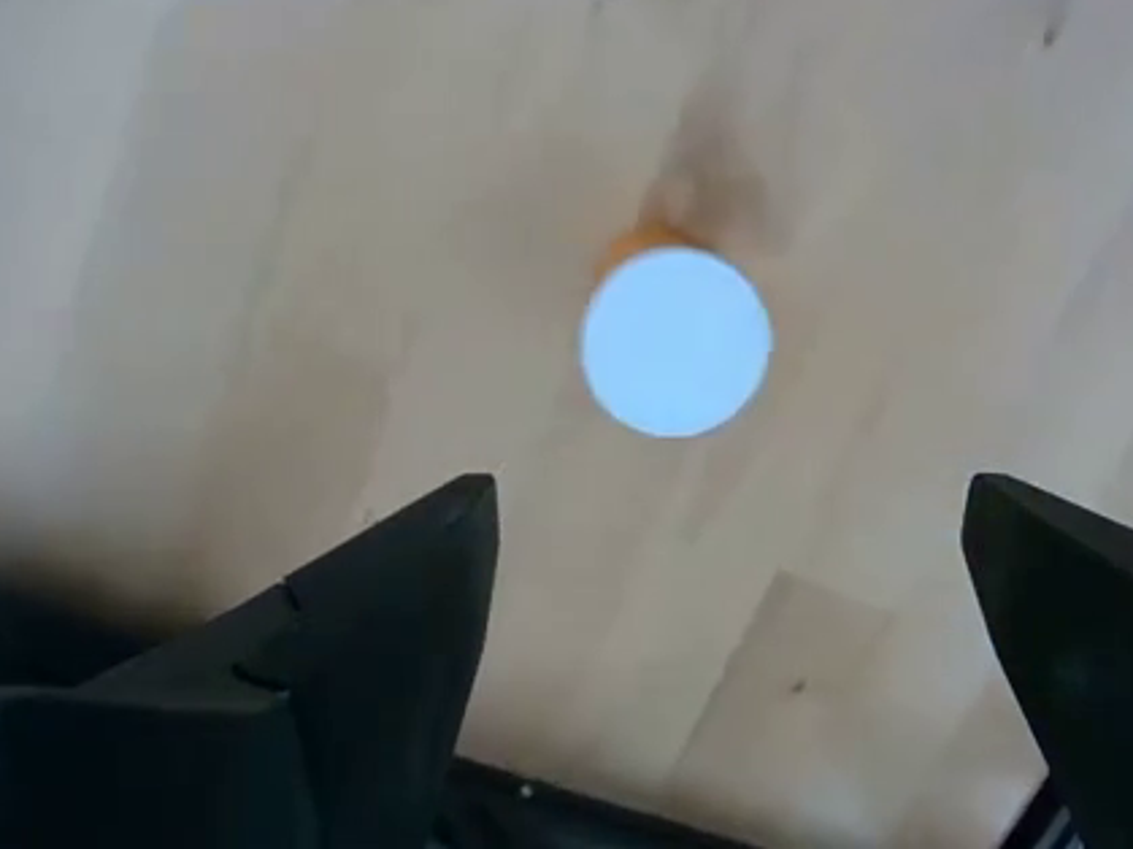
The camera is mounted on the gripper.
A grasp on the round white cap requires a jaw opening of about 1.8 inches.
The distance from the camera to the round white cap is 8.1 inches.
